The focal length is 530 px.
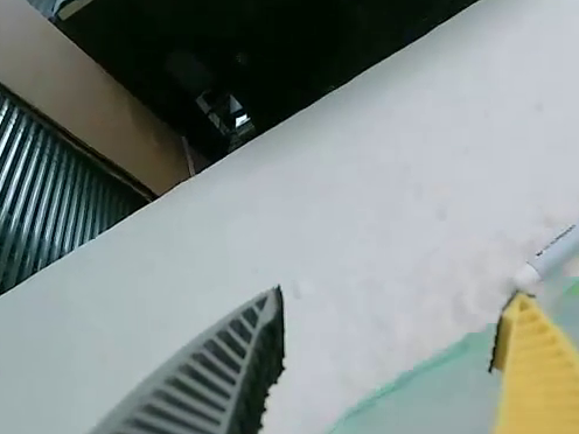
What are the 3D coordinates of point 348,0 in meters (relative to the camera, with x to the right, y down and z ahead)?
(0.064, -0.233, 0.568)

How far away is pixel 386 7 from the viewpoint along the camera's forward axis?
591 millimetres

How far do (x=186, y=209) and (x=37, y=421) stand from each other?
0.22 metres

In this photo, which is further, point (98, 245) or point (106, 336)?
point (98, 245)

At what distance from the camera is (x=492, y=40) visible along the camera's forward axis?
46.5 cm

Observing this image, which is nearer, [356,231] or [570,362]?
[570,362]

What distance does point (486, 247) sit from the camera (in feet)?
1.06

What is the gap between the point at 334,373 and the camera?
0.32m

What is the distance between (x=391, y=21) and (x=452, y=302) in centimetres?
40.5

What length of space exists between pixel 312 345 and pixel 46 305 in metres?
0.33

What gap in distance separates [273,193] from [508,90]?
0.21 meters

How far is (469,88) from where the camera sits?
0.44 m

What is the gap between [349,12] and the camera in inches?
22.77

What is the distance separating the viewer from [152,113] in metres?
1.44

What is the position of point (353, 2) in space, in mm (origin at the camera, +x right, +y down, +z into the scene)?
(69, -233, 573)

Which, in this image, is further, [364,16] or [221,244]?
[364,16]

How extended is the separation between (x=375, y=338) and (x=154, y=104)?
1.28m

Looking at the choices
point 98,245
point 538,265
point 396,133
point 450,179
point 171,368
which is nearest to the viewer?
point 171,368

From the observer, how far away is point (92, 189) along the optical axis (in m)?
1.05

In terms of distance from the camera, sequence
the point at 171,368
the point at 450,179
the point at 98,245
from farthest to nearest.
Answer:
the point at 98,245
the point at 450,179
the point at 171,368

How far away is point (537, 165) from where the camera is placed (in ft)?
1.13

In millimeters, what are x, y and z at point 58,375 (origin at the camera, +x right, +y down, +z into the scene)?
(-195, 134, 460)
